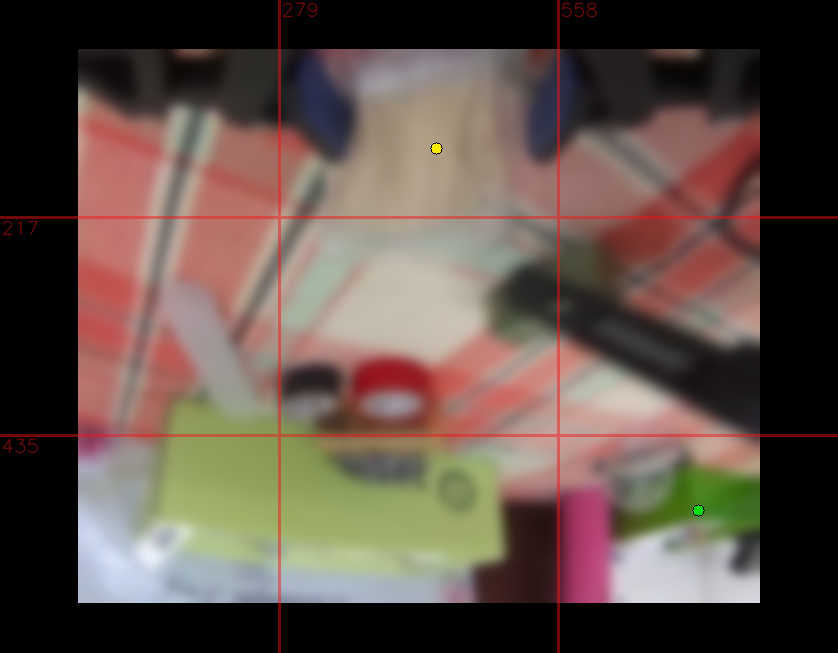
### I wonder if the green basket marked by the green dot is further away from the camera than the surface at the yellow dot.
yes

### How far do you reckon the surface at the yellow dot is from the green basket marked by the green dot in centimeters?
57.2 cm

